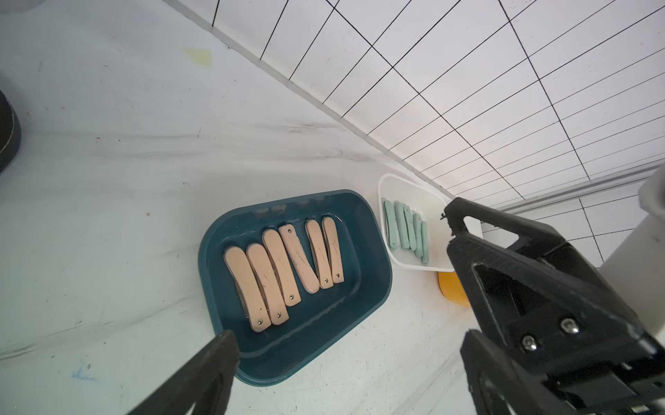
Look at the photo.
(1) Please report the distance between the lens and the point at column 360, row 180. I need it in millimetres.
Solution: around 478 millimeters
(2) Estimate the true distance between the white box near column 396, row 186 and the blue box near column 374, row 287. I need it in millimetres.
Solution: around 205 millimeters
(3) The white box near column 396, row 186: less than 200 millimeters from camera?
Solution: no
(4) The point at column 133, row 325 is how far from the mint knives near column 405, row 233? I need it in millimetres.
Solution: around 436 millimeters
(5) Distance to the mint knives near column 405, row 233 exceeds distance to the blue box near column 374, row 287 by how much? I need it in millimetres.
Solution: around 132 millimeters
